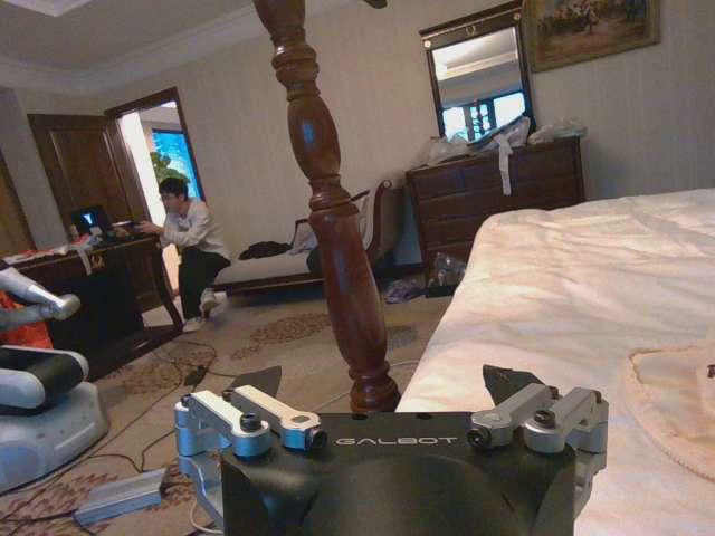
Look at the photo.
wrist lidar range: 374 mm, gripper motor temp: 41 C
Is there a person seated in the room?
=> Yes, someone is sitting on the left side of the room.
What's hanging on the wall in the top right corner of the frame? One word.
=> Painting
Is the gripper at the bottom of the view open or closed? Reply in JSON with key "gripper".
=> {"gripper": "open"}
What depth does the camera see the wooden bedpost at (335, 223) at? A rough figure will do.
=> 0.7 meters
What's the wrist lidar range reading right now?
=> 374 mm
